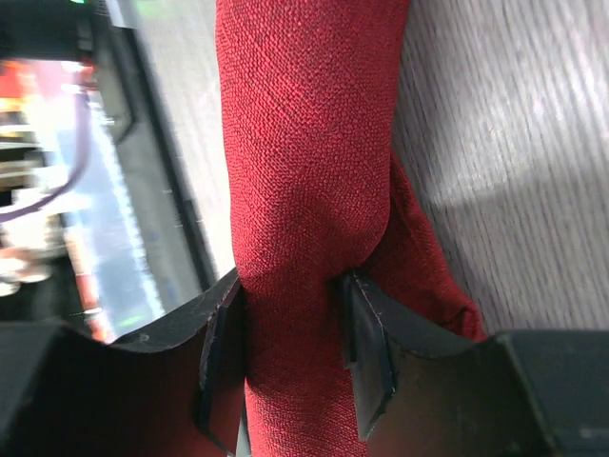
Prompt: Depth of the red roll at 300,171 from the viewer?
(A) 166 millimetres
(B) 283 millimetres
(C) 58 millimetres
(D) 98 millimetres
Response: D

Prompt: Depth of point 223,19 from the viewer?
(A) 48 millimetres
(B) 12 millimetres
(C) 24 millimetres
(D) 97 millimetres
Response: D

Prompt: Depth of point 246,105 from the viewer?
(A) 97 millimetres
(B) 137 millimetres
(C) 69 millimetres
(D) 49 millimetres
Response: A

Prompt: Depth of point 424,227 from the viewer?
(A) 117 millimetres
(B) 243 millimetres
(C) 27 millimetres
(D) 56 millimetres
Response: A

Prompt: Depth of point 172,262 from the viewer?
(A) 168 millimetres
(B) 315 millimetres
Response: B

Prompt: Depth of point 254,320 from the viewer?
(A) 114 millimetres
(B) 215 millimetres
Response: A

